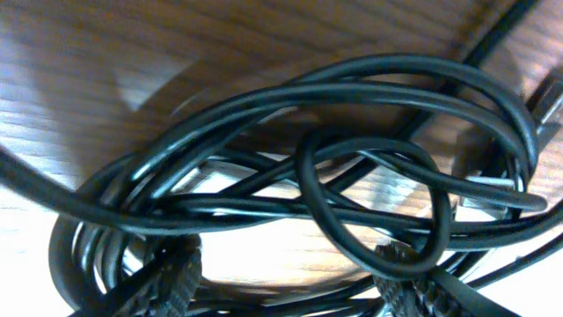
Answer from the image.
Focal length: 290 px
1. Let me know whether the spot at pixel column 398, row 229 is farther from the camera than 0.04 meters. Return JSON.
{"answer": true}
